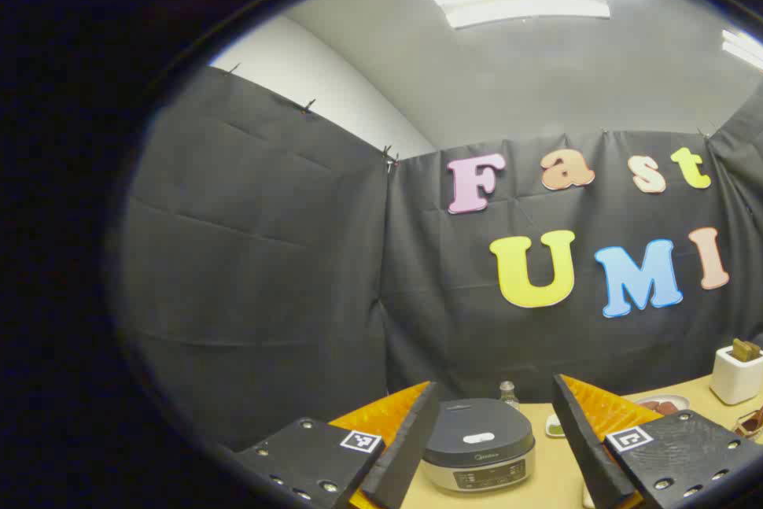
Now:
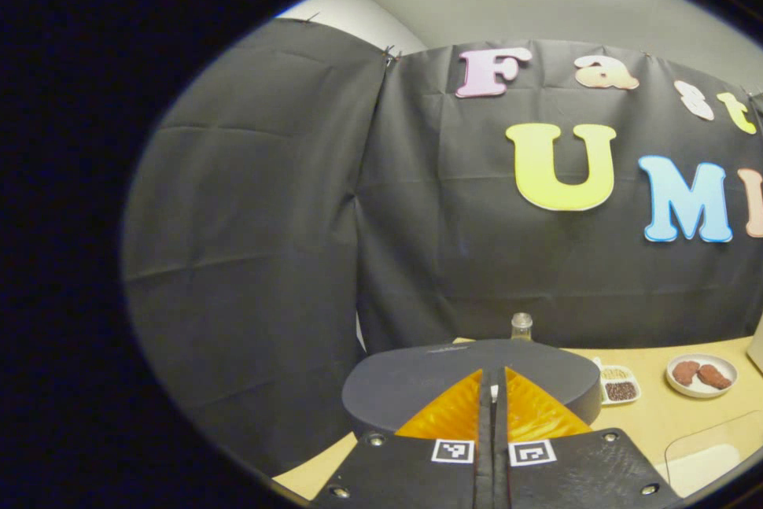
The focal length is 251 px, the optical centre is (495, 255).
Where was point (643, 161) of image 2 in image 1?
[598, 255]
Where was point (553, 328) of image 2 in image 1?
[540, 388]
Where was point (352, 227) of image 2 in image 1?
[380, 325]
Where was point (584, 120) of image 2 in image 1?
[549, 227]
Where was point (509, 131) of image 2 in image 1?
[492, 246]
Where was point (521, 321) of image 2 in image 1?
[506, 386]
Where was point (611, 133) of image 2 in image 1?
[571, 236]
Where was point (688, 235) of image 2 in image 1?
[641, 306]
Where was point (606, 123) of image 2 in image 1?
[567, 225]
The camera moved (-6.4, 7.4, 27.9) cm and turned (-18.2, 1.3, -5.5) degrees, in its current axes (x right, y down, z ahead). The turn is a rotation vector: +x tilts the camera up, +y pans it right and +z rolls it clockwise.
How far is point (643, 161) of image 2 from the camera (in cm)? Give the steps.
Same point in image 1: (598, 255)
Lens distortion: too large to triangulate
Depth ≈ 65.7 cm
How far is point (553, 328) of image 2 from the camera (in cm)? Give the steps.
Same point in image 1: (540, 388)
Lens distortion: too large to triangulate
Depth ≈ 73.5 cm
